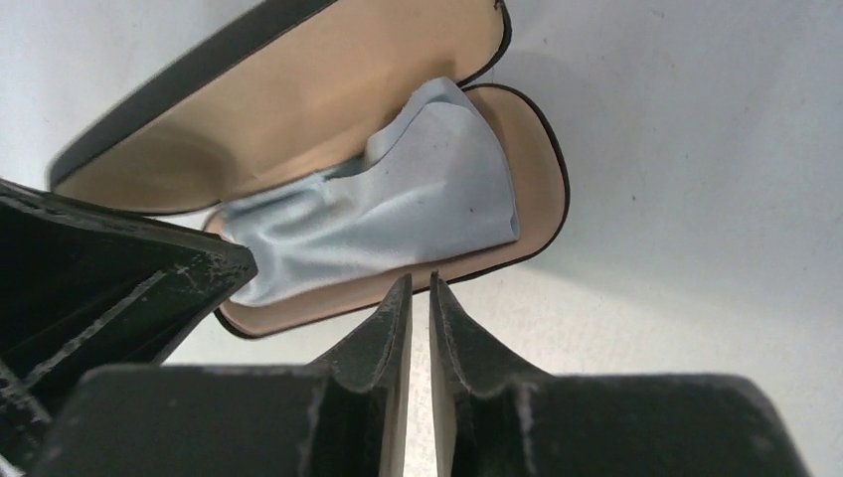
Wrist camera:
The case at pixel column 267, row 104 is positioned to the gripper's left.
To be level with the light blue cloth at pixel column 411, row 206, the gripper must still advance 31 mm.
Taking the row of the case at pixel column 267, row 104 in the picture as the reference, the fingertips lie below it.
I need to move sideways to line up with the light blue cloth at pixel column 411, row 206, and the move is 4 mm to the left.
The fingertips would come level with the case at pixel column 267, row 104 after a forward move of 43 mm.
